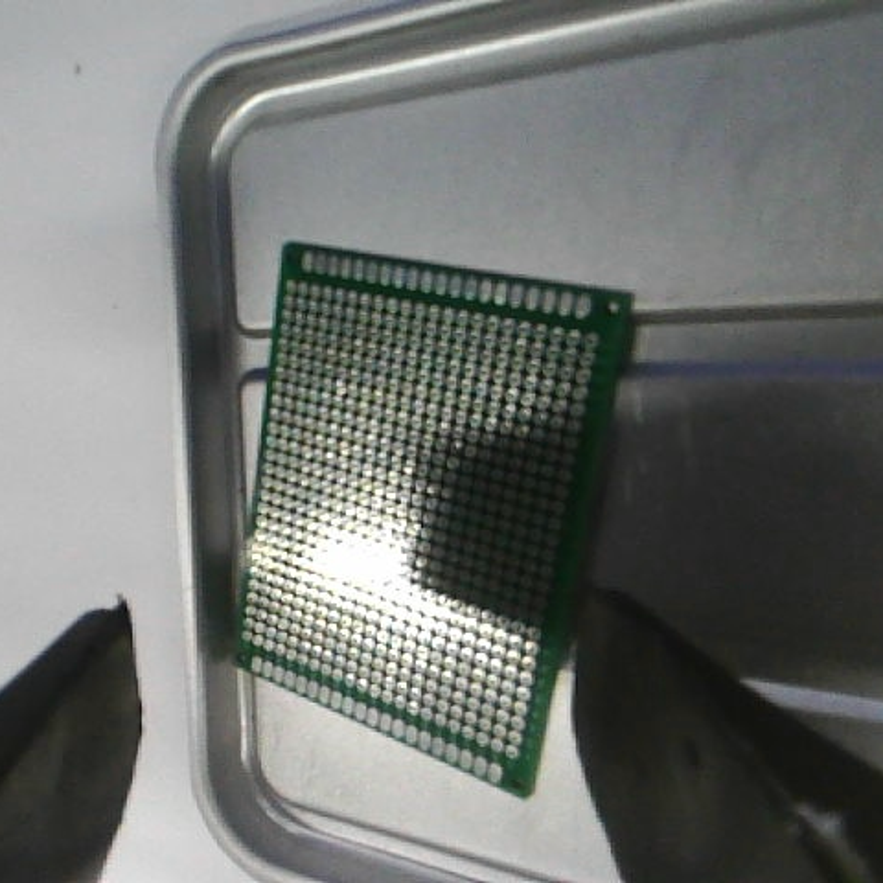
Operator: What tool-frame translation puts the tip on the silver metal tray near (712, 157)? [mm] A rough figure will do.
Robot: 46mm to the right / 61mm up / 27mm forward.
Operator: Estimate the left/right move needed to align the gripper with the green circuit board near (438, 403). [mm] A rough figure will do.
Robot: 13mm to the right.
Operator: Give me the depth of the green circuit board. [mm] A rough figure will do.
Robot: 144mm.
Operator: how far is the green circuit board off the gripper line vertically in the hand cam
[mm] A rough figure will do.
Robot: 23mm up.
